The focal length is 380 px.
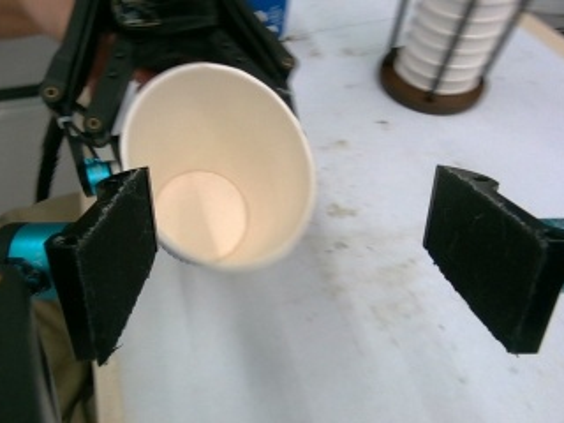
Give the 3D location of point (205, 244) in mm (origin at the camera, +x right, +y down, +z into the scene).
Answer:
(-34, 15, 170)

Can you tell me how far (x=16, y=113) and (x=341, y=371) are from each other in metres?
1.459

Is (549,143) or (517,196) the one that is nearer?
(517,196)

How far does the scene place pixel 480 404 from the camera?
0.223 m

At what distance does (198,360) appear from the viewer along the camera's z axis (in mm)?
228

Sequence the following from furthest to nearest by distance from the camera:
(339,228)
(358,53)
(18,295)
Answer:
(358,53)
(339,228)
(18,295)

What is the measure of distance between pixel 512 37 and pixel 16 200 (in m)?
1.198

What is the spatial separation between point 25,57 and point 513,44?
1.598 metres

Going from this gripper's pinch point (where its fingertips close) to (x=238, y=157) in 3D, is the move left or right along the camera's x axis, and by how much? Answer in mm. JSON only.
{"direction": "left", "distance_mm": 23}

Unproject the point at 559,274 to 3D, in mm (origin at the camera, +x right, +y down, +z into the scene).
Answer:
(51, 11, 72)

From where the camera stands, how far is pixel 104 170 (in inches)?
6.55

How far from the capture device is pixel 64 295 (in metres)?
0.069

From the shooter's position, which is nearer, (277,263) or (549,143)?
(277,263)

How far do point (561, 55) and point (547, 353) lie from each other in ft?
1.197

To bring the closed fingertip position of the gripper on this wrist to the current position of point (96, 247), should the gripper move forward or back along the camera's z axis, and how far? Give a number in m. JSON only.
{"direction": "back", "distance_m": 0.041}

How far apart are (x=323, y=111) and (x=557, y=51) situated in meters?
0.299

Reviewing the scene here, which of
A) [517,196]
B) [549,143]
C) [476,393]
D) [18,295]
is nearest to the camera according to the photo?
[18,295]

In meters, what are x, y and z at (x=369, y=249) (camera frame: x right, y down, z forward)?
(0.062, 0.027, 0.280)

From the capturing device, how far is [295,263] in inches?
10.62

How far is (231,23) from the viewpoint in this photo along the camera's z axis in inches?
7.70

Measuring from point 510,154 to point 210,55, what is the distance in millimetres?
283

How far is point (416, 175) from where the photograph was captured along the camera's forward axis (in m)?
0.325

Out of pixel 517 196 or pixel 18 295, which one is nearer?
pixel 18 295

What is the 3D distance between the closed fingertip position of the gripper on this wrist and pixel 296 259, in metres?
0.162

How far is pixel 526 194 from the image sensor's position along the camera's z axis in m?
0.319

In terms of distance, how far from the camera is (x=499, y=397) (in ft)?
0.739

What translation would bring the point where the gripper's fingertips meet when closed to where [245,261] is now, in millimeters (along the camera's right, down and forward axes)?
(-18, 14, 46)
